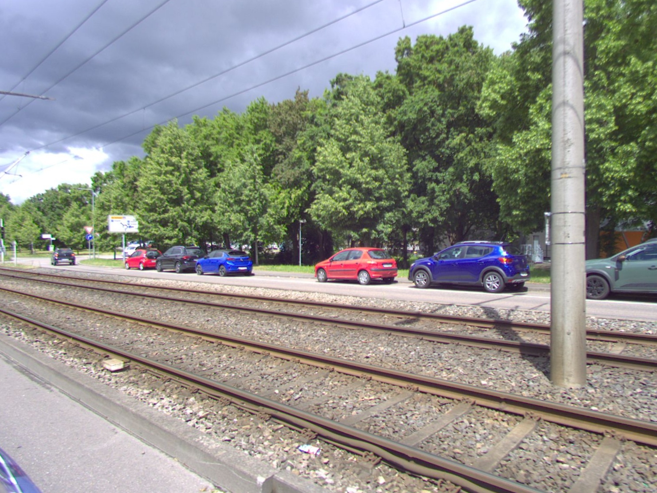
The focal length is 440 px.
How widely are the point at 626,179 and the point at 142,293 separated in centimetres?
1663

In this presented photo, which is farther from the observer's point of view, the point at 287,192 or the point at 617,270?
the point at 287,192

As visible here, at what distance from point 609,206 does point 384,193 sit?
10.3m

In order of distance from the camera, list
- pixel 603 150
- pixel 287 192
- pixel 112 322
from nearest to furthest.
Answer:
pixel 112 322 < pixel 603 150 < pixel 287 192

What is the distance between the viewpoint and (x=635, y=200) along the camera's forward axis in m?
12.8

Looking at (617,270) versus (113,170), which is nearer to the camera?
(617,270)

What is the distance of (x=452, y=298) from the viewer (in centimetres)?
1207

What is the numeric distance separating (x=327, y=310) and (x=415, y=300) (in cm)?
263

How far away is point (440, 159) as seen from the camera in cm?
2654

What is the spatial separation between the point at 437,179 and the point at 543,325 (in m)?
20.3

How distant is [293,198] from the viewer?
39.4 m

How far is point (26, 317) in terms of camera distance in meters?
11.5

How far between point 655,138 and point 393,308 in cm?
897

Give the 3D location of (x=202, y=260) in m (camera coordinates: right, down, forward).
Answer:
(-7.08, 0.77, 25.53)

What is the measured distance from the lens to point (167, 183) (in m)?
34.4

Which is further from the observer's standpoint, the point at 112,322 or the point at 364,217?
the point at 364,217

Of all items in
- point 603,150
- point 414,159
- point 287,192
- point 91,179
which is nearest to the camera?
point 603,150

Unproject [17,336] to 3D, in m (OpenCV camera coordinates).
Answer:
(-5.61, 1.58, 8.36)

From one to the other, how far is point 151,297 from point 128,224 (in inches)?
1076

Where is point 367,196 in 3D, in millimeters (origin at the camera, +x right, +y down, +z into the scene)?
(1875, -2299, 20902)

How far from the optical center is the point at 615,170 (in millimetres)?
12684

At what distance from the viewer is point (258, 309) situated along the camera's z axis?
11646 millimetres

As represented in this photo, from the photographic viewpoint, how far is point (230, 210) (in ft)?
95.0
